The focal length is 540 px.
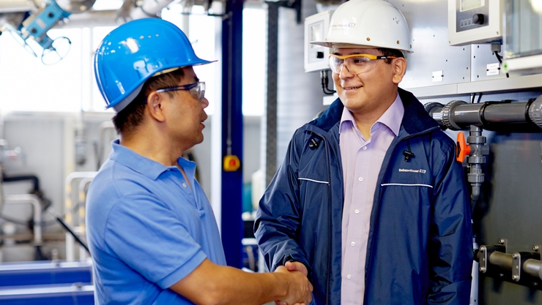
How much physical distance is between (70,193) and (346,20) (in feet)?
13.7

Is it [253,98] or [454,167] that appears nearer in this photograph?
[454,167]

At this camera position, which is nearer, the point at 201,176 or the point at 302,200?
the point at 302,200

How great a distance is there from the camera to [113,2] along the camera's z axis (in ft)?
17.3

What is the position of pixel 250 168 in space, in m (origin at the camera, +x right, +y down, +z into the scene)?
(-0.23, 0.18, 6.17)

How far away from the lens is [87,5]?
3.34 metres

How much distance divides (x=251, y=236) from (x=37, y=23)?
2978 mm

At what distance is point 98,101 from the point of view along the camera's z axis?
222 inches

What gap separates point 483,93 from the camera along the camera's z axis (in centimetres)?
178

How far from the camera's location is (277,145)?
351 cm

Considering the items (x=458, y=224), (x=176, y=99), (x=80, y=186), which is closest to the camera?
(x=176, y=99)

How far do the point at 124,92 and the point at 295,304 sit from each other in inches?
28.4

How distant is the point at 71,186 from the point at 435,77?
4.13 meters

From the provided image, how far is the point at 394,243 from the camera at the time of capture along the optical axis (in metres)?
1.55

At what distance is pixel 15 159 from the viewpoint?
5.29 meters

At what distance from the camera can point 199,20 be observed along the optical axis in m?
5.53

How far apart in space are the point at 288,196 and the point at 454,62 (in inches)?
31.7

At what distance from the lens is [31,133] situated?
543cm

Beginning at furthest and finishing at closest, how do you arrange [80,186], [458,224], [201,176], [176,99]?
[201,176] → [80,186] → [458,224] → [176,99]

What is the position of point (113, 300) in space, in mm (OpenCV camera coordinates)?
(-336, 317, 1155)

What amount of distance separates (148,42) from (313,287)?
0.89m

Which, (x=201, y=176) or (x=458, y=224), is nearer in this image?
(x=458, y=224)

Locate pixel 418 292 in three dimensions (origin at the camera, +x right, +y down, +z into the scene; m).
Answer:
(0.42, 0.40, 1.53)
